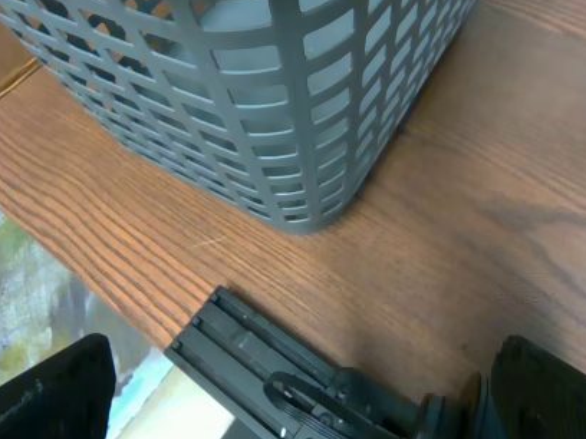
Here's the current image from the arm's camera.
Q1. Please state the horizontal and vertical adjustment that aligns the gripper's axis with the basket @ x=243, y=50.
A1. 21 mm to the left, then 43 mm up

Q2. What's the approach-axis offset to the basket from the fingertips?
A2. 119 mm

